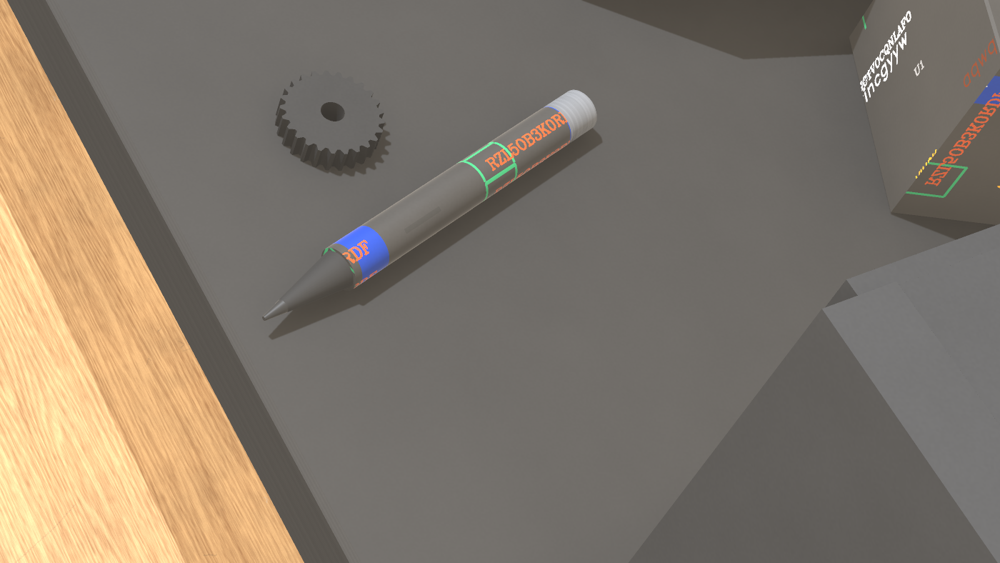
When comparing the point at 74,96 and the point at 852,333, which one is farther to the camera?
the point at 74,96

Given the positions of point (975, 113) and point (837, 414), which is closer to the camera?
point (837, 414)

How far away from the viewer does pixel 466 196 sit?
1.699ft

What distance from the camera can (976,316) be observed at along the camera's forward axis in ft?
0.999

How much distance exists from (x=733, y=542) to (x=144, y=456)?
93.4 centimetres

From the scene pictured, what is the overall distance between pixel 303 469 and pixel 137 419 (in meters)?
0.793

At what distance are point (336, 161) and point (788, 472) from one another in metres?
0.239

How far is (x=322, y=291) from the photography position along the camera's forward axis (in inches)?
19.27

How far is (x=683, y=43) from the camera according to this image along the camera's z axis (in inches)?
23.38

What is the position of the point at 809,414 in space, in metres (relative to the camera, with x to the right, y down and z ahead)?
(0.051, 0.022, 0.305)

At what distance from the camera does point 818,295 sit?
21.63 inches

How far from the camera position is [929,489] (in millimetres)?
285

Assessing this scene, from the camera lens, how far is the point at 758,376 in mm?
526

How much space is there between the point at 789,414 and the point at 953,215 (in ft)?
0.949

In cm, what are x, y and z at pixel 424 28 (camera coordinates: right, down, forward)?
(-2.3, -7.7, 56.5)

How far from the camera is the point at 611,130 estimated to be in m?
0.563

